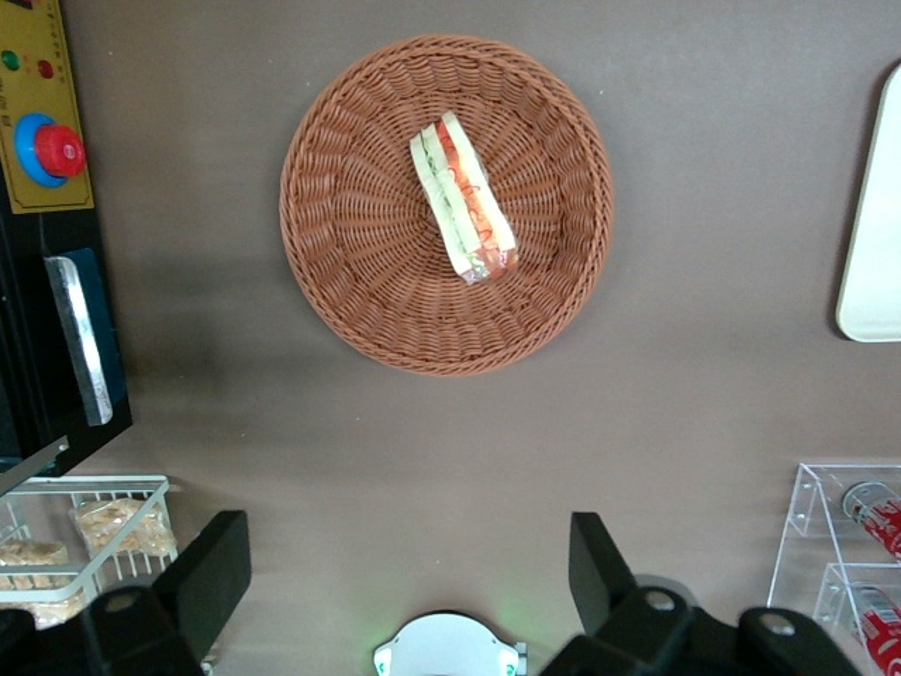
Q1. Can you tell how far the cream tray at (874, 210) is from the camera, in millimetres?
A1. It's about 511 mm away.

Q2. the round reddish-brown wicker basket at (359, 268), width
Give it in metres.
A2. I'd estimate 0.296 m.

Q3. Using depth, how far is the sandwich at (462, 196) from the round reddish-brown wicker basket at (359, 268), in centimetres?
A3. About 14.9 cm.

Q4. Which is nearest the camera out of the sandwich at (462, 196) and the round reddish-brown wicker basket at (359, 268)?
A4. It's the sandwich.

